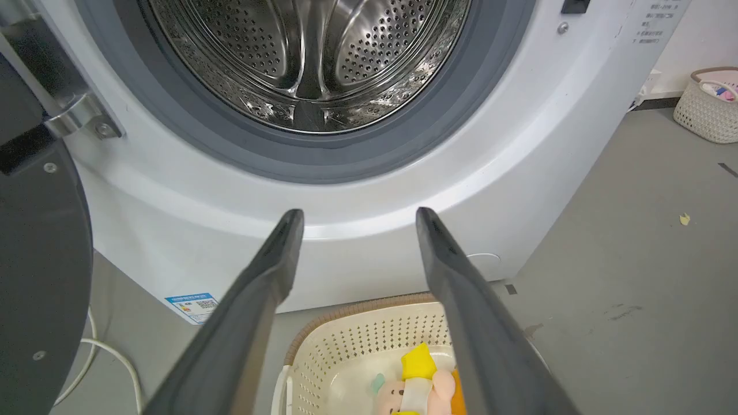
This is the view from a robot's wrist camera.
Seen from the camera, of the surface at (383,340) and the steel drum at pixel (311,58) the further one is the steel drum at pixel (311,58).
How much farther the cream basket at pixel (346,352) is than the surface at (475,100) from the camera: 17.7 cm.
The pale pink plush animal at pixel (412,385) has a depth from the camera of 39.4 cm.
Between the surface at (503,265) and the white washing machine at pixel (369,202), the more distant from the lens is the surface at (503,265).
